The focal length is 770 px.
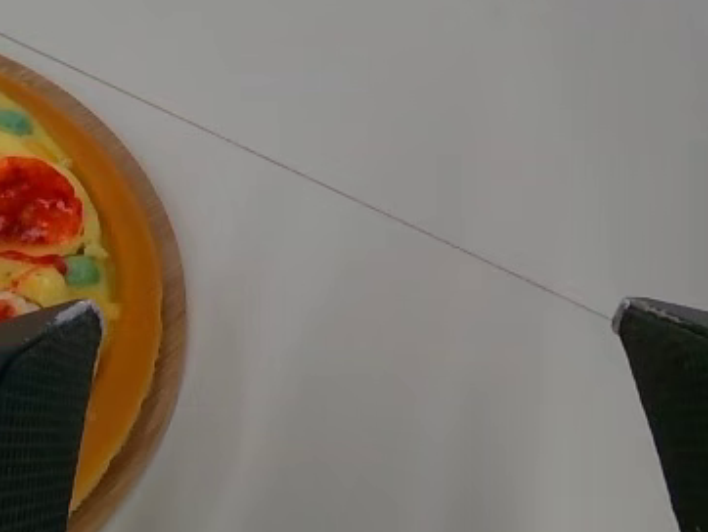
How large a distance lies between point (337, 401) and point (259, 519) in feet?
0.145

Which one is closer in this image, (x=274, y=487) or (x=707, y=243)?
(x=274, y=487)

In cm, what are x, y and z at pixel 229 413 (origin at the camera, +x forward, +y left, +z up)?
(21.5, 3.5, -4.1)

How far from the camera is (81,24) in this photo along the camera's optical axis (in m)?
0.282

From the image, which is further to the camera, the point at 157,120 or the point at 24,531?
the point at 157,120

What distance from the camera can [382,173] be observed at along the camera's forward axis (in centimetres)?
29.9

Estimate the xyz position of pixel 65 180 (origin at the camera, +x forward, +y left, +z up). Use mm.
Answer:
(217, 84, 25)

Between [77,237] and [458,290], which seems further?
[458,290]

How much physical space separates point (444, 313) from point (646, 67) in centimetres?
23.2

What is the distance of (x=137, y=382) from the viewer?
0.662 feet

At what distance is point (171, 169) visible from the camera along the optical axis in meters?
0.256

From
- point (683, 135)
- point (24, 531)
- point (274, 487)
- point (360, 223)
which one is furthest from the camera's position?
point (683, 135)

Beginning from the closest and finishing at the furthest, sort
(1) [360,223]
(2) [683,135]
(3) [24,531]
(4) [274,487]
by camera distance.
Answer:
(3) [24,531] < (4) [274,487] < (1) [360,223] < (2) [683,135]

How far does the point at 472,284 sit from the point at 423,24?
0.489ft

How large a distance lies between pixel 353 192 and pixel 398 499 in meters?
0.114

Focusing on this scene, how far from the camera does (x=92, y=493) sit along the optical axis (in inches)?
7.54

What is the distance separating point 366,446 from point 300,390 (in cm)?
2.6

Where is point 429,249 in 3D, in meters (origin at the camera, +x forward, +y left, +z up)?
(0.284, -0.027, 0.006)

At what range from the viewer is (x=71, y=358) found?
3.55 inches

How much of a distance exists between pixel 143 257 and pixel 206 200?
0.038m

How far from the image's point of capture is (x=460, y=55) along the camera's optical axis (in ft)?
1.191

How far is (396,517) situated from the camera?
22.1 centimetres

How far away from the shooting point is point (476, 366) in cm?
26.3
